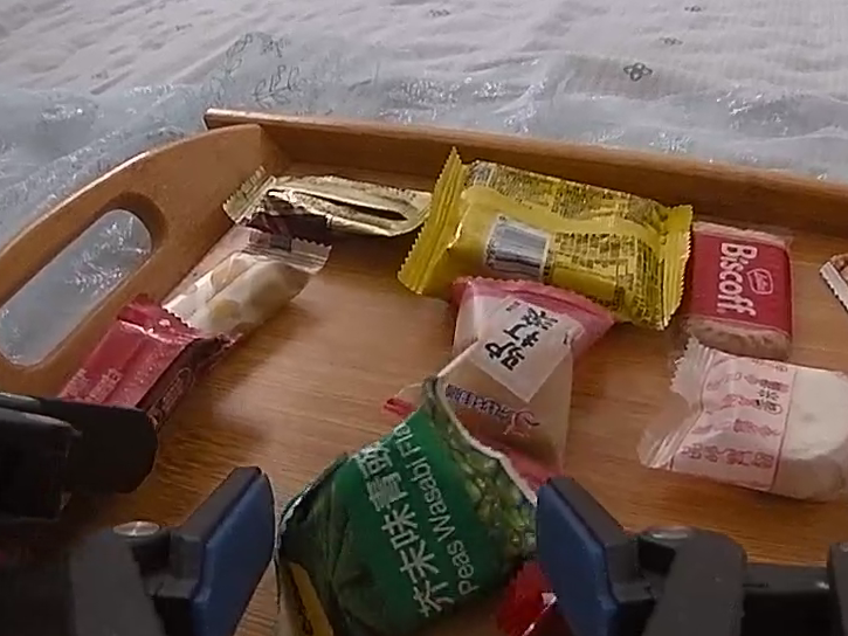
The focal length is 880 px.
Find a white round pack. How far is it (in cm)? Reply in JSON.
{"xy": [776, 428], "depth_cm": 18.5}
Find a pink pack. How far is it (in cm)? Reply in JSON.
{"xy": [524, 340], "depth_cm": 20.8}
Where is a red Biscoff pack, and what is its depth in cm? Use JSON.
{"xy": [740, 282], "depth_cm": 24.9}
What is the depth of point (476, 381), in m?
0.200
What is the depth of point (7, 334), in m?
0.242
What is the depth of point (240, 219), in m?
0.300
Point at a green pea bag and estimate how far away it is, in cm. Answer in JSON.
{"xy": [407, 545], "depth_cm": 16.6}
